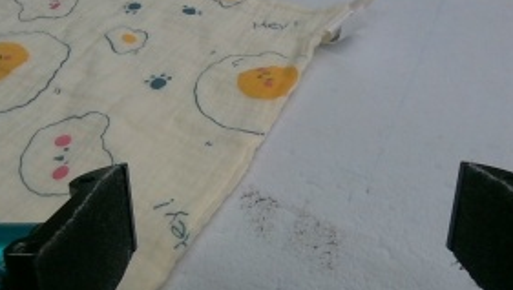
depth reading for the cloth near <91, 68> (meters): 0.253
point <62, 6> vs point <181, 163> depth delta (meters): 0.114
further back: point <57, 270> or point <401, 225>: point <401, 225>
camera range gap point <455, 8> over point <411, 263> (meters): 0.146
point <113, 283> range from camera (meters): 0.088
